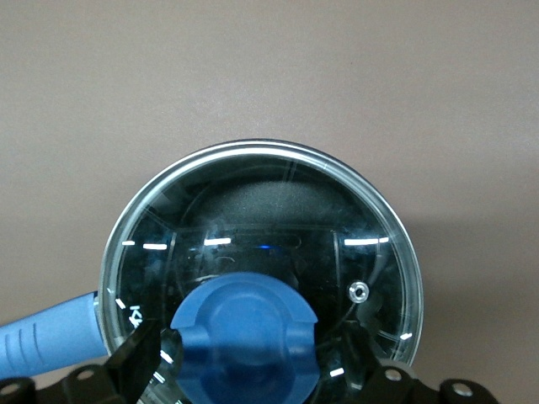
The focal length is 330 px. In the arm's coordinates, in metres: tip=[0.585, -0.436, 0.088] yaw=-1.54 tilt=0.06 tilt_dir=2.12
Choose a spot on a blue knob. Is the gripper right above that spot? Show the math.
Blue knob: at (244, 328)
Where the gripper would land: (251, 328)
Error right in the image ≈ 0.002 m
Error up in the image ≈ 0.017 m
Image right, in the arm's axes = (cos(yaw), sin(yaw)) = (cos(-1.54), sin(-1.54)) = (0.031, -1.000)
Image up, in the arm's axes = (-sin(yaw), cos(yaw)) = (1.000, 0.031)
Move = error right · image right + error up · image up = 0.002 · (0.031, -1.000) + 0.017 · (1.000, 0.031) = (0.017, -0.001) m
New position = tip + move = (0.585, -0.436) + (0.017, -0.001) = (0.602, -0.437) m
Length of the move = √(0.017² + (-0.001)²) = 0.017 m
Lined up (within 0.02 m)? 0.017 < 0.02, so yes
